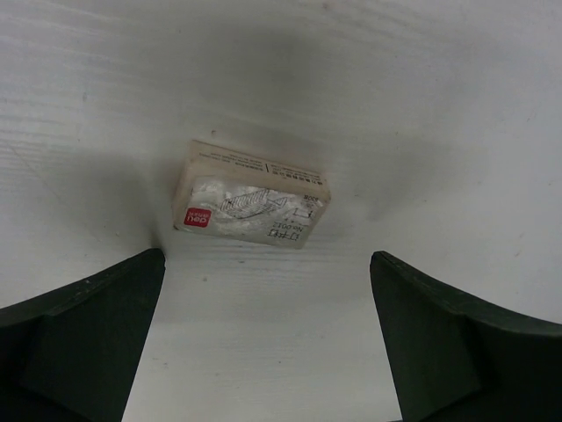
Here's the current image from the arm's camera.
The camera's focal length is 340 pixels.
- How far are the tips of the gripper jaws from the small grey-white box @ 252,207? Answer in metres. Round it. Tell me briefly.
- From the fingertips, the distance to the small grey-white box @ 252,207 comes to 0.03 metres.
